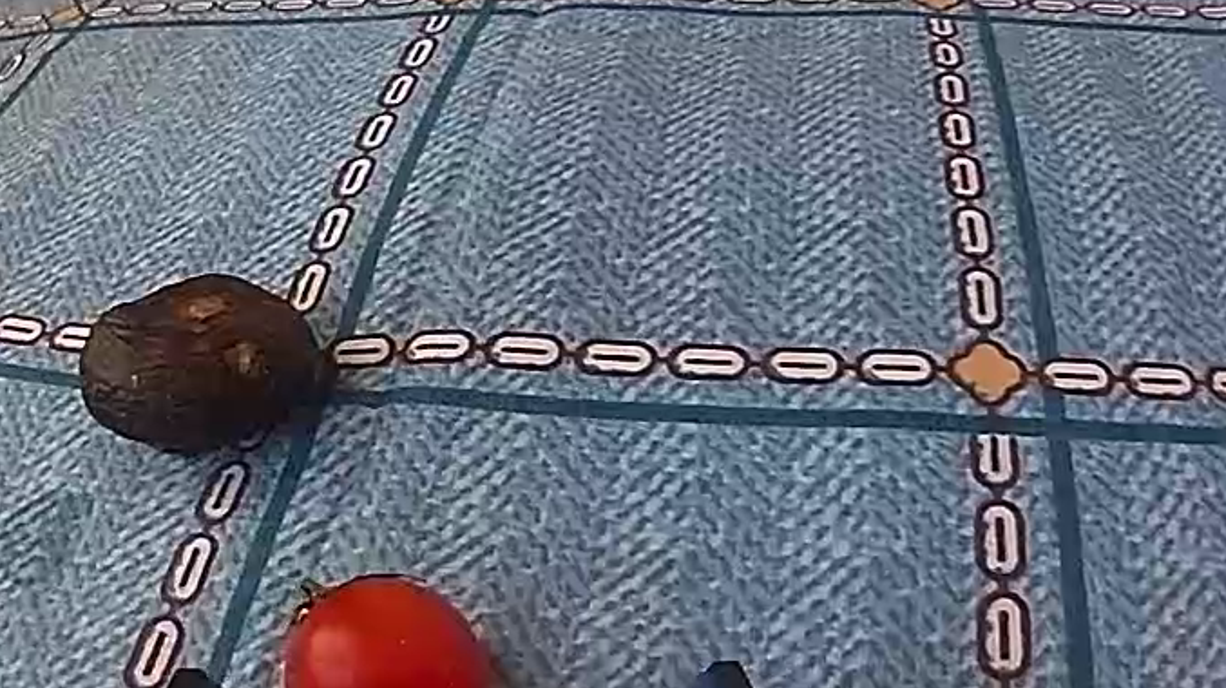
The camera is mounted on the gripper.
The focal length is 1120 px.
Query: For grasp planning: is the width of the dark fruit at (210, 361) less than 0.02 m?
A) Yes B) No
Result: B
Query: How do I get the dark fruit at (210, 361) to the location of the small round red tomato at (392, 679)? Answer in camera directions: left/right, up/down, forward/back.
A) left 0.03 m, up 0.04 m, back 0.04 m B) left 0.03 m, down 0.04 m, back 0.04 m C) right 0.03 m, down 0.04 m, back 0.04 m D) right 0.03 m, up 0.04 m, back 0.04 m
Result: C
